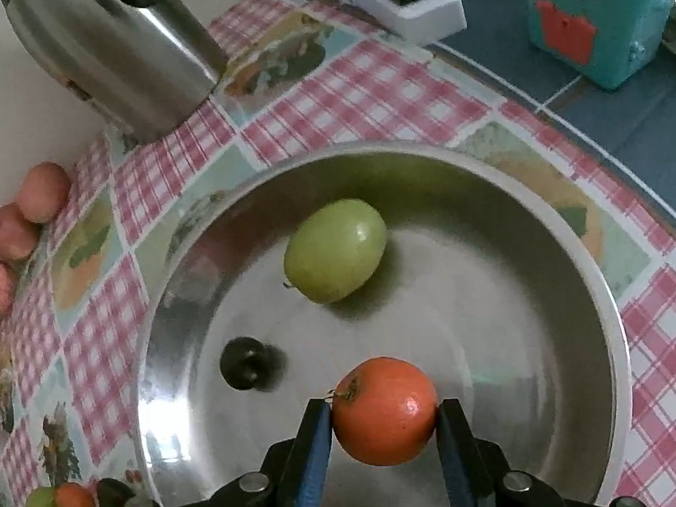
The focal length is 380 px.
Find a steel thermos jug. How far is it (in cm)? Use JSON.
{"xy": [100, 52], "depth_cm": 18.9}
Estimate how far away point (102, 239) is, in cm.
27.5
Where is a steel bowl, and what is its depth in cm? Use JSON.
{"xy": [601, 321], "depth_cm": 12.3}
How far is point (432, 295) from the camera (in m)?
0.180
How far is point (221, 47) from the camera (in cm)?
31.0
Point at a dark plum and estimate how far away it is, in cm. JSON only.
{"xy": [242, 362], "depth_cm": 17.9}
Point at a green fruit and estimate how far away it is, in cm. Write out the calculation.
Pixel: (336, 259)
Opposite edges: (297, 288), (376, 210)
Apparent size = sqrt((376 - 297)**2 + (288 - 210)**2) = 111 px
True size ~ 5.0 cm
Distance = focal length * true size / apparent size = 380 * 5.0 / 111 = 17.1 cm
